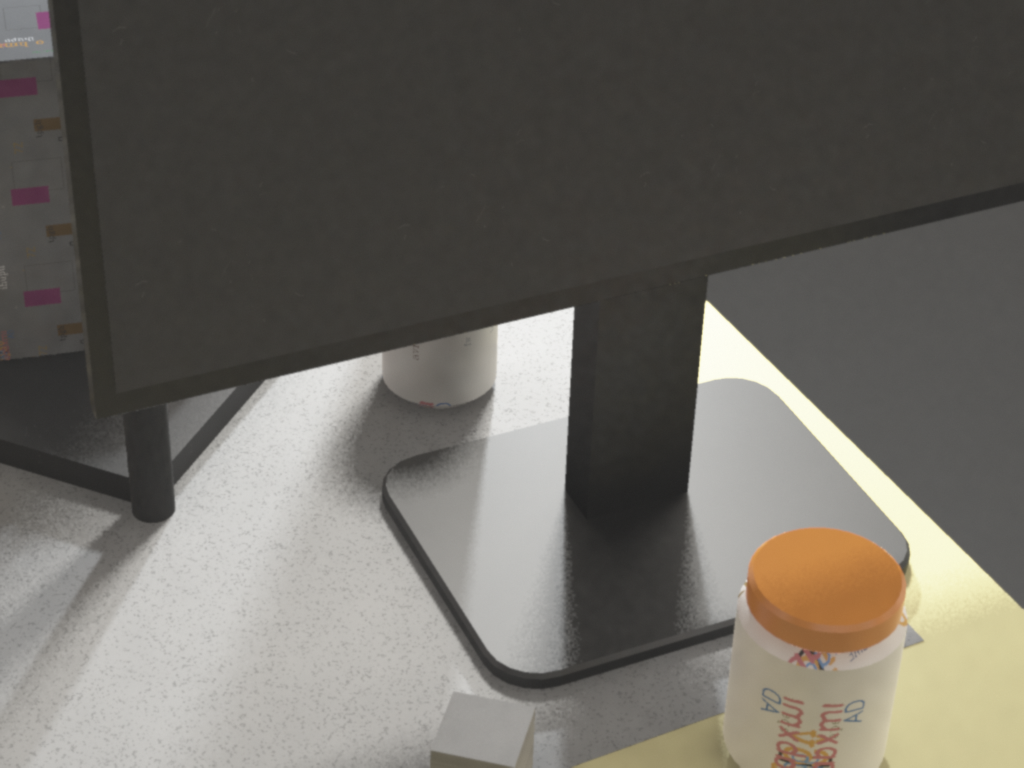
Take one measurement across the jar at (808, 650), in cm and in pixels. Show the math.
Physical size ≈ 6.8 cm
Edge pixels: (733, 641), (900, 661)
Size in pixels = √((900 - 733)² + (661 - 641)²) = 168 px
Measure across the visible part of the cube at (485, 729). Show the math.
Physical size ≈ 3.9 cm
Edge pixels: (438, 729), (533, 729)
Size in pixels = 533 - 438 = 95 px
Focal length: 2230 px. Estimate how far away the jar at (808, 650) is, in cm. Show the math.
Distance from the camera = focal length · physical size / size in pixels = 2230 · 6.8 / 168 = 90.3 cm
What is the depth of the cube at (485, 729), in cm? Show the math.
Distance from the camera = focal length · physical size / size in pixels = 2230 · 3.9 / 95 = 91.5 cm
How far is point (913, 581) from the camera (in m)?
1.057
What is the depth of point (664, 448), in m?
1.066
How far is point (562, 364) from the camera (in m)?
1.190
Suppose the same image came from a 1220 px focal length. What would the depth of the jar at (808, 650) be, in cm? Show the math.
Distance from the camera = focal length · physical size / size in pixels = 1220 · 6.8 / 168 = 49.4 cm
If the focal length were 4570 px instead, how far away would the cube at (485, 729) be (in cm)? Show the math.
Distance from the camera = focal length · physical size / size in pixels = 4570 · 3.9 / 95 = 187.6 cm
